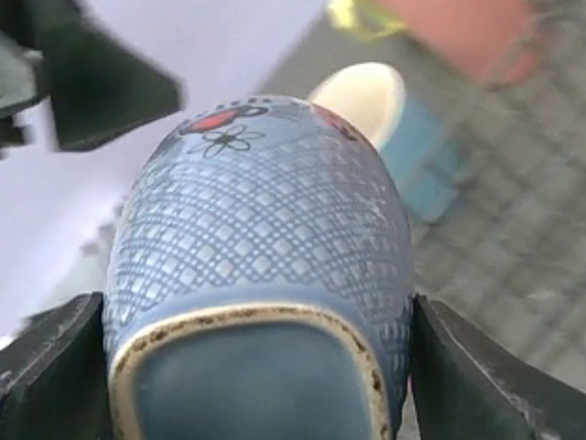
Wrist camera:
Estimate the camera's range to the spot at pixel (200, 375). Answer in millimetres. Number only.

109

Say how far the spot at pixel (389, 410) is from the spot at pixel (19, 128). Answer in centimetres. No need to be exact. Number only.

26

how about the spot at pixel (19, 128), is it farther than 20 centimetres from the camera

Yes

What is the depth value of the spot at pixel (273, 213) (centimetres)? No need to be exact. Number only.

12

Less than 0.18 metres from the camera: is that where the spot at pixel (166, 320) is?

Yes

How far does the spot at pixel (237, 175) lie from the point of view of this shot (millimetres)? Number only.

131

